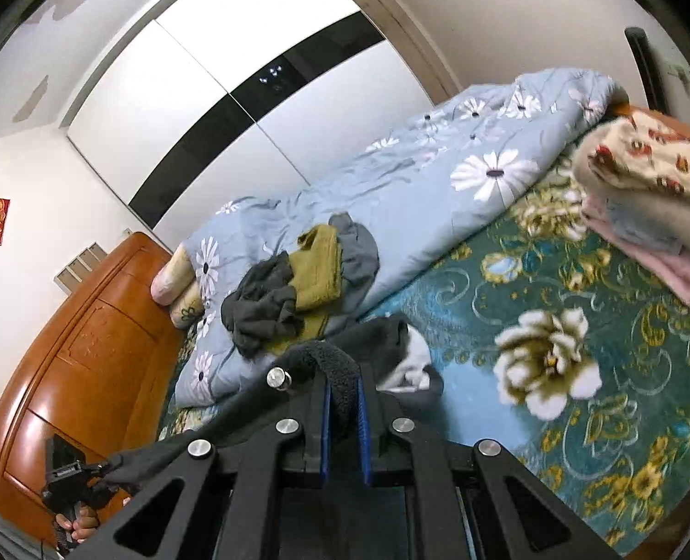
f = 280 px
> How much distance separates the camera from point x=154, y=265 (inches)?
about 54.0 inches
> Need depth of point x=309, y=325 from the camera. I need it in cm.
about 59.4 centimeters
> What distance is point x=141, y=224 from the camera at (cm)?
about 162.9 centimeters
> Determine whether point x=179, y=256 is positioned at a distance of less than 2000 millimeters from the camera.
yep
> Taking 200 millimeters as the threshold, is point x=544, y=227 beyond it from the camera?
yep
